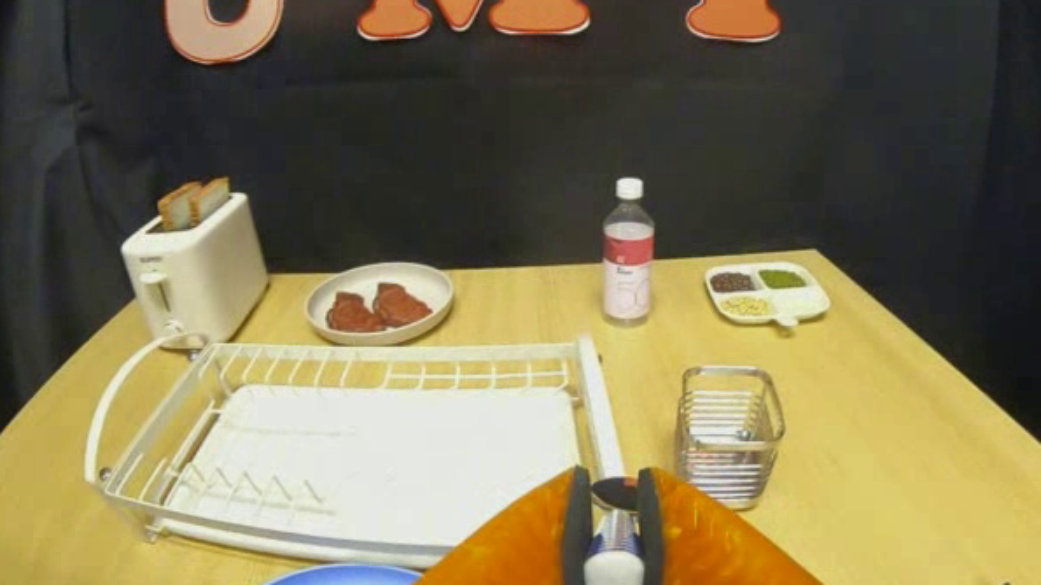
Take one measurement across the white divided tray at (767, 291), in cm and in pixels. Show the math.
Actual size ≈ 15.4 cm
Edges: (709, 295), (826, 295)
Apparent size = 826 − 709 = 117 px
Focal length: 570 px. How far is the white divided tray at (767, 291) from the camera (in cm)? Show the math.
Distance from the camera = focal length × actual size / apparent size = 570 × 15.4 / 117 = 75.0 cm
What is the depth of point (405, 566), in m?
0.293
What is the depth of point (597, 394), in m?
0.364
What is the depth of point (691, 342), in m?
0.643
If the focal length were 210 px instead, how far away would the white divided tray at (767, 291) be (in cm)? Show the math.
Distance from the camera = focal length × actual size / apparent size = 210 × 15.4 / 117 = 27.6 cm
